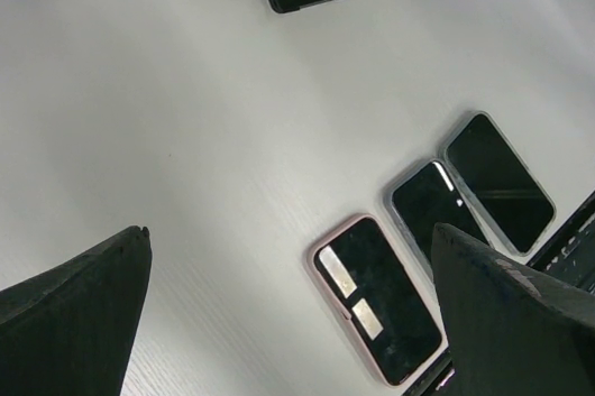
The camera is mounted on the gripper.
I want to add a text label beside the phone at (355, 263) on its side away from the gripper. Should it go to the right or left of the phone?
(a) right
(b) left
a
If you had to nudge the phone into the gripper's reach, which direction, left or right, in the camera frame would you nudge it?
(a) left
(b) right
a
